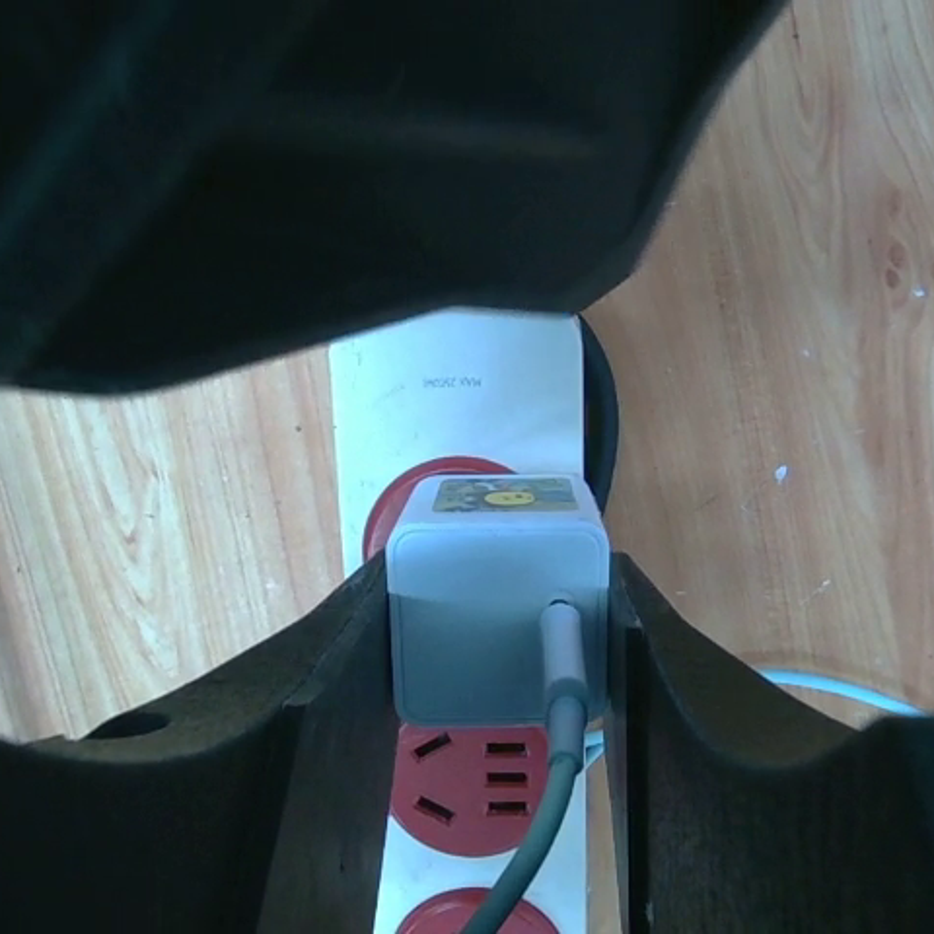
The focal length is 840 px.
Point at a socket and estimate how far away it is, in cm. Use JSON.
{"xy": [469, 769], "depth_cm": 15.5}
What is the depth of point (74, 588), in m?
0.204
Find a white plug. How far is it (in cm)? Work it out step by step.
Pixel: (497, 549)
Endpoints: (390, 600), (608, 600)
Size in the image = 608 - 390 = 218 px
True size ~ 3.1 cm
Depth = focal length * true size / size in the image = 840 * 3.1 / 218 = 11.9 cm
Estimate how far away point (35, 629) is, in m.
0.205
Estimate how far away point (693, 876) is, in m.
0.063
